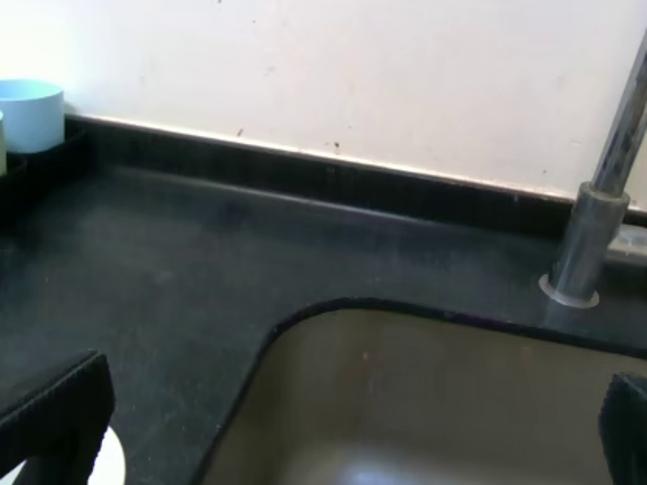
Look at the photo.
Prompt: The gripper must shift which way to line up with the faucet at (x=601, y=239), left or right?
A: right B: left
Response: A

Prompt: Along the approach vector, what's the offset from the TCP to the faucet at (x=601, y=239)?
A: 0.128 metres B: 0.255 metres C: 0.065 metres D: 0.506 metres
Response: B

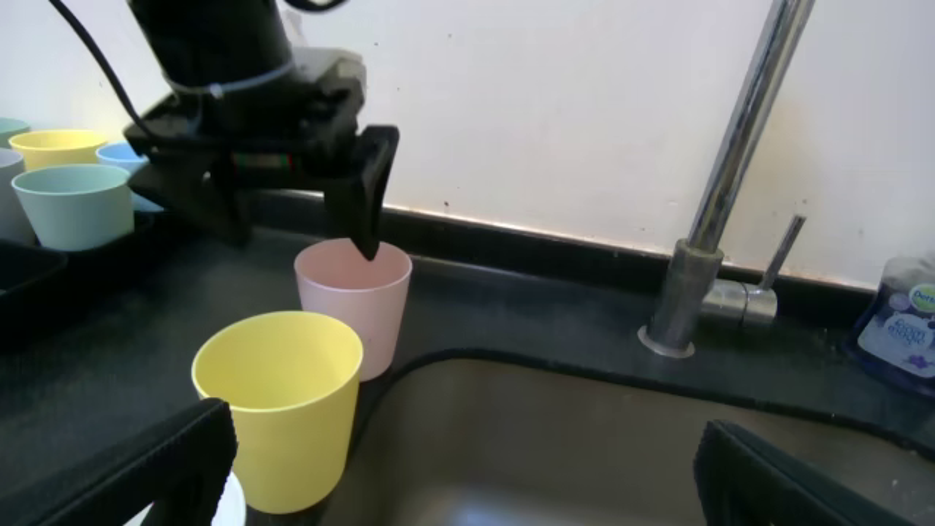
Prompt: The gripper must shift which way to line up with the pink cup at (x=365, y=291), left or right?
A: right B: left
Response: B

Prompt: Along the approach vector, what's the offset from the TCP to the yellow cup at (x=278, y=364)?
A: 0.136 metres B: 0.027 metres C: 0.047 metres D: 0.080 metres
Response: A

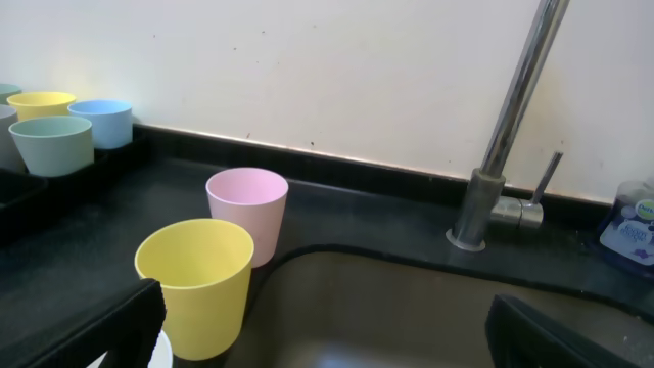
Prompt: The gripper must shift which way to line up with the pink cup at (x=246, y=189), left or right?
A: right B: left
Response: B

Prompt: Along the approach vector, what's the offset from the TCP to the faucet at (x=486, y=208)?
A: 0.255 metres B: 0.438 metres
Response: A

